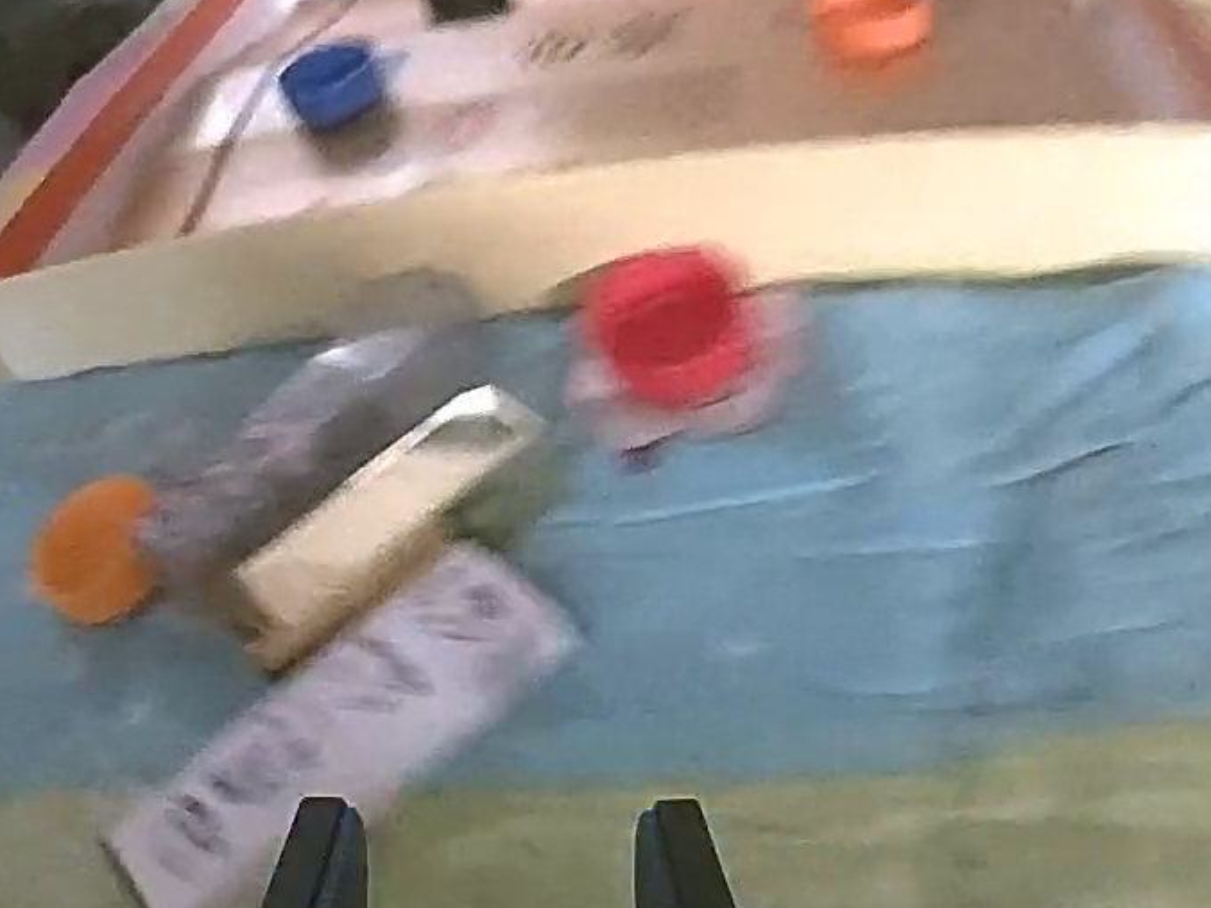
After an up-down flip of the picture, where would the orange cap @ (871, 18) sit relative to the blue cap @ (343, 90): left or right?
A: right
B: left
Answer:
A
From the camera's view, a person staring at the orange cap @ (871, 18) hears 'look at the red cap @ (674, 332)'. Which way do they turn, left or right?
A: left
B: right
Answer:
A
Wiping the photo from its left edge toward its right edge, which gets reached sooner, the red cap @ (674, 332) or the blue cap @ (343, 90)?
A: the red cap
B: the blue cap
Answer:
B
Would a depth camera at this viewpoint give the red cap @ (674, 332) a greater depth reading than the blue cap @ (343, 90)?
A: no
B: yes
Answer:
A
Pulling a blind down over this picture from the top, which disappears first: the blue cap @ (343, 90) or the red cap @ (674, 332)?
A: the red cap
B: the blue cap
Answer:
B
